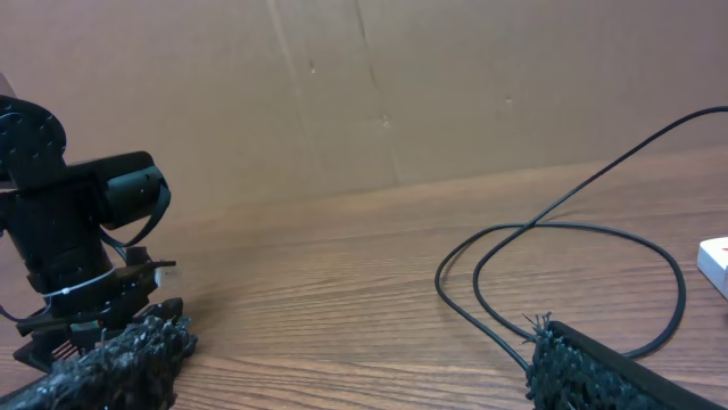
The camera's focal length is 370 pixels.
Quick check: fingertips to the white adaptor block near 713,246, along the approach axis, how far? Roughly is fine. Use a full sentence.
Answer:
Along the tool axis, the white adaptor block near 713,246 sits beyond the tool tip by 0.19 m.
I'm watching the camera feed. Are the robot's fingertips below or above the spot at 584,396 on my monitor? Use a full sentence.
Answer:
The robot's fingertips appear above the spot at 584,396 in the photo.
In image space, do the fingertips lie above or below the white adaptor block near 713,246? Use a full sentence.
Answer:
In the image, the fingertips are below the white adaptor block near 713,246.
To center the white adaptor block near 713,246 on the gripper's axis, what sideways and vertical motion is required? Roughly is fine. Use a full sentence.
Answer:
The gripper should go 0.28 m to the right and 0.08 m down.
